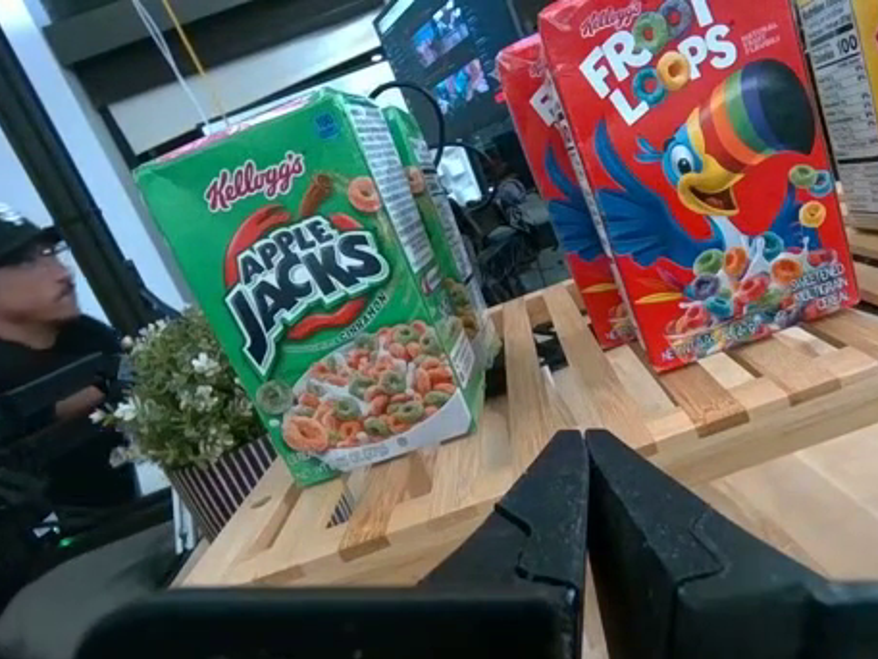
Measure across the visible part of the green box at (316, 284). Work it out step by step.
Real span: about 12.1 cm
Opposite edges: (248, 121), (388, 457)
Span in pixels = sqrt((388 - 248)^2 + (457 - 121)^2) = 364 px
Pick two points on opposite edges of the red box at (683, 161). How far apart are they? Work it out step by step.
Real span: about 7.2 cm
Opposite edges: (595, 192), (816, 117)
Span in pixels = sqrt((816 - 595)^2 + (192 - 117)^2) = 233 px
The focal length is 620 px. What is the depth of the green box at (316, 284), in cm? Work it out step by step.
Depth = focal length * real span / span in pixels = 620 * 12.1 / 364 = 20.6 cm
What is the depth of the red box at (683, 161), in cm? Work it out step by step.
Depth = focal length * real span / span in pixels = 620 * 7.2 / 233 = 19.2 cm
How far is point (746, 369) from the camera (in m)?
0.199
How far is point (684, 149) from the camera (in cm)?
19.6
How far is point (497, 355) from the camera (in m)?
0.306
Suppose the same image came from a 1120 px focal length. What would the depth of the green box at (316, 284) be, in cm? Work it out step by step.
Depth = focal length * real span / span in pixels = 1120 * 12.1 / 364 = 37.2 cm
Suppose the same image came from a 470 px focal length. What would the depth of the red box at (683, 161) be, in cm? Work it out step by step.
Depth = focal length * real span / span in pixels = 470 * 7.2 / 233 = 14.5 cm
